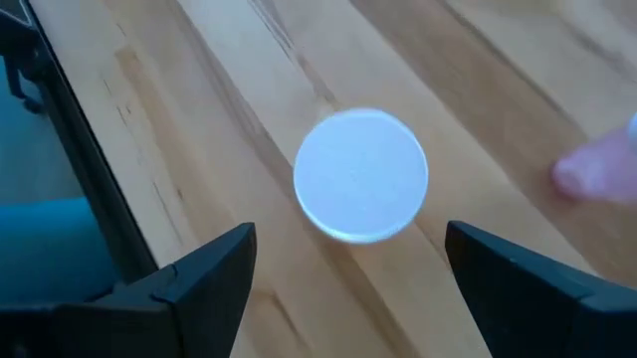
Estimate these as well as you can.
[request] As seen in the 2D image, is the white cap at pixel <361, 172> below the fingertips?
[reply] no
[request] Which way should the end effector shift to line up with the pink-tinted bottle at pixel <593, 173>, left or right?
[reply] right
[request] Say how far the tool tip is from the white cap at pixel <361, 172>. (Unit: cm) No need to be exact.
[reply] 2 centimeters
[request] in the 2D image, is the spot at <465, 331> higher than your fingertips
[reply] no
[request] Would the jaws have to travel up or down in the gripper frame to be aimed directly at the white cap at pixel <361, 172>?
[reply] up
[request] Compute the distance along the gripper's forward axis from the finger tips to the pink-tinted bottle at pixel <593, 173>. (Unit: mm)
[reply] 42 millimeters
